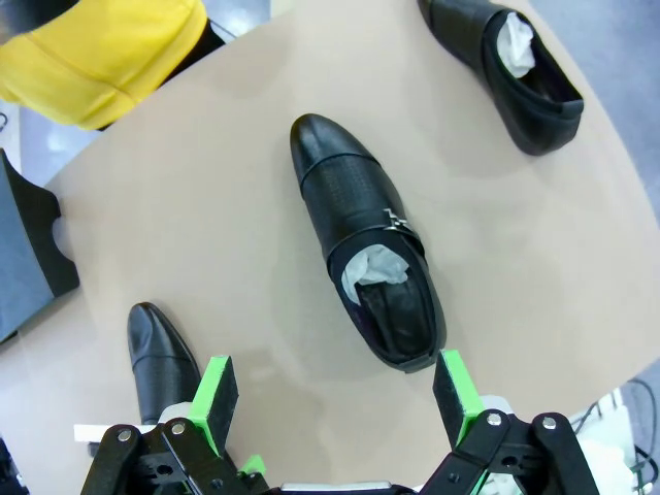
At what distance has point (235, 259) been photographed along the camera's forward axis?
415mm

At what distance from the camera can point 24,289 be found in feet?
1.341

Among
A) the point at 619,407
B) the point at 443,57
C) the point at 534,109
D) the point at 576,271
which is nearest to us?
the point at 534,109

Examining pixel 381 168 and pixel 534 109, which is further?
pixel 381 168

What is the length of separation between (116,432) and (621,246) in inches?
18.11

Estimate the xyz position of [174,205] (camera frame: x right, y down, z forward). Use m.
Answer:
(-0.193, -0.062, 0.435)

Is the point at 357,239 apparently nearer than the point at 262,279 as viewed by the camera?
Yes

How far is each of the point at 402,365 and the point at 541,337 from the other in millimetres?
173

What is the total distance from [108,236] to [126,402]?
234 mm

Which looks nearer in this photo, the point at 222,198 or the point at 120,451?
the point at 120,451

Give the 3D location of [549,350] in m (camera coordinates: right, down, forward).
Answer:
(0.234, 0.101, 0.343)

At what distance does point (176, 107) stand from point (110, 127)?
4.88 inches

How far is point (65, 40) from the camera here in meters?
0.368

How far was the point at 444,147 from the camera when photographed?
14.72 inches

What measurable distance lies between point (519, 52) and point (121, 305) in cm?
55.7

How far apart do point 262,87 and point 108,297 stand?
34.7 cm

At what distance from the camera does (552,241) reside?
0.347 m

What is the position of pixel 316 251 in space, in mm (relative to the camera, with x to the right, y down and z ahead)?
(-15, -4, 397)

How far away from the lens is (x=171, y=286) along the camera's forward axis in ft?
1.416

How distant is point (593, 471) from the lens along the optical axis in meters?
0.368

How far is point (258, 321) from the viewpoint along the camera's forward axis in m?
0.408

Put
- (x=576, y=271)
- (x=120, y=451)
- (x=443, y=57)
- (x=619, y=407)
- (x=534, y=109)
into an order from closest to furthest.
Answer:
(x=120, y=451)
(x=534, y=109)
(x=576, y=271)
(x=443, y=57)
(x=619, y=407)

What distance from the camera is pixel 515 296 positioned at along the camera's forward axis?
1.162 feet
